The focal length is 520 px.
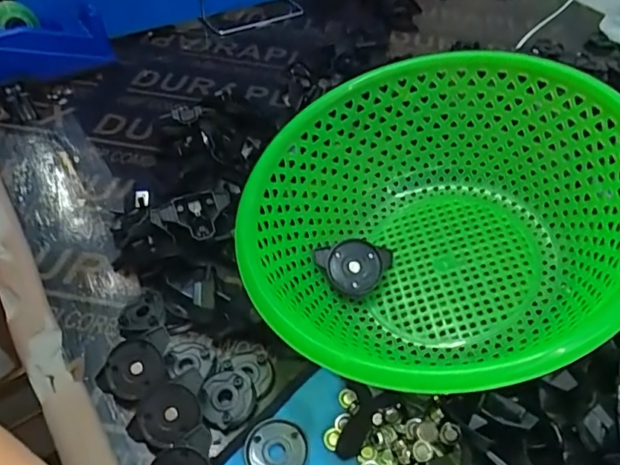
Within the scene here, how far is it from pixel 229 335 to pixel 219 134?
0.678 ft

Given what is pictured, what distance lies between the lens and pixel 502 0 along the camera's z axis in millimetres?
817

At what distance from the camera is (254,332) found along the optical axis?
409 mm

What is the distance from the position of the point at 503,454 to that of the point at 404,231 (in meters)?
0.179

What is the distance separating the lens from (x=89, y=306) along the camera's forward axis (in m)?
0.435

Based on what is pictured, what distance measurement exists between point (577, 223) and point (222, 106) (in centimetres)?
37.5

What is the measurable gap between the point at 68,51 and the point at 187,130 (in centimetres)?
18.6

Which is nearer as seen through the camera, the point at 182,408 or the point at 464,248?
the point at 182,408

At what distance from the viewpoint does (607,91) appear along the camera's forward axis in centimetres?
32.6

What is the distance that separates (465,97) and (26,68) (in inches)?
19.63

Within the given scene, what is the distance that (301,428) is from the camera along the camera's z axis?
35.9 centimetres

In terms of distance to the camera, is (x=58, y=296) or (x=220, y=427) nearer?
(x=220, y=427)

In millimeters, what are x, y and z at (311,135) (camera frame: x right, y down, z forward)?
(1, -74, 403)

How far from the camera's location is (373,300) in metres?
0.393

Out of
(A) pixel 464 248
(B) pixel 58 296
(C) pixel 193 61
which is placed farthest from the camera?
(C) pixel 193 61

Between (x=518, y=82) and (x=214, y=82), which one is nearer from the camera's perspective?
(x=518, y=82)

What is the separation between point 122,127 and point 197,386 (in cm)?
33.7

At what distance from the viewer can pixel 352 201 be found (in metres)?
0.435

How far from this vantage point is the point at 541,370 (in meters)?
0.245

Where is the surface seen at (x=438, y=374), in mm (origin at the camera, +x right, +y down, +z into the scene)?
(64, 70, 254)

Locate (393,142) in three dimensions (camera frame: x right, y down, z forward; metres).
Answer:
(0.068, -0.073, 0.429)

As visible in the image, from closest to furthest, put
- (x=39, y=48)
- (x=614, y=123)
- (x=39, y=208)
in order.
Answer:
(x=614, y=123) < (x=39, y=208) < (x=39, y=48)

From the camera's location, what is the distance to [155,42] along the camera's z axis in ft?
2.314
